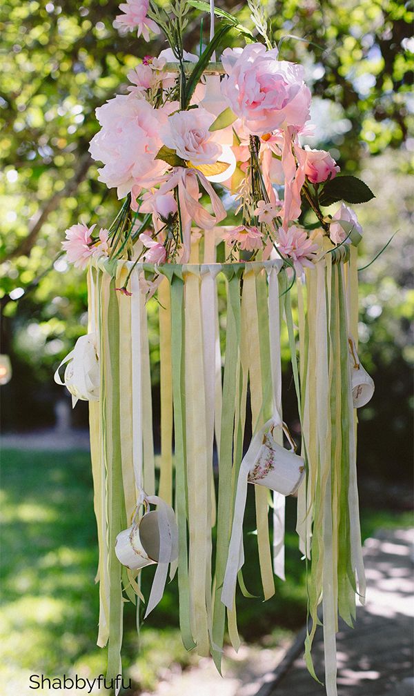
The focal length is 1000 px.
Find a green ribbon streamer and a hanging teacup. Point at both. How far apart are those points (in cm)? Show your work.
Green ribbon streamer: pixel (225, 452), depth ≈ 136.0 cm
Hanging teacup: pixel (277, 465), depth ≈ 134.3 cm
Difference in the image plane ≈ 7.2 cm
Depth difference = 136.0 - 134.3 = 1.7 cm
Straight-line distance = √(difference in the image plane² + depth difference²) = √(7.2² + 1.7²) = 7.4 cm
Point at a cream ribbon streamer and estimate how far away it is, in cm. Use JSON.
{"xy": [136, 441], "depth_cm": 135.5}
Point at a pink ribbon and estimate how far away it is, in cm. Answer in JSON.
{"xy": [192, 203], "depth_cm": 130.4}
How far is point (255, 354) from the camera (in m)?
1.385
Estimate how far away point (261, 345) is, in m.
1.361
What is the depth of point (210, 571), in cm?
137.2
